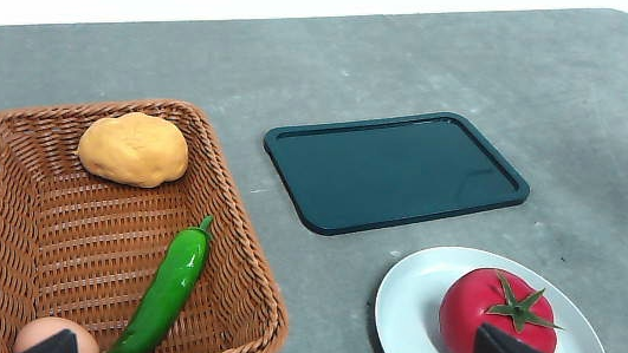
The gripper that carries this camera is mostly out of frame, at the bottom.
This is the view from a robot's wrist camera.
Say the depth of the tomato. Measure in inches.
about 15 inches

Camera view: the rounded orange-yellow fruit left or right of the gripper?
left

Measure how far the wicker basket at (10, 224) is from the gripper's fingertips. Measure in inches.
about 14 inches

By how much, and which way, is the plate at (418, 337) off to the side of the gripper (inches)?
4 inches right

Checking: how far is the egg from my camera right now (inches)?
about 14 inches

Could you work out how far sideways the hand needs to shift to line up with the tomato (inches)?
6 inches right

You're trying to reach the green chili pepper. Move left or right?
left

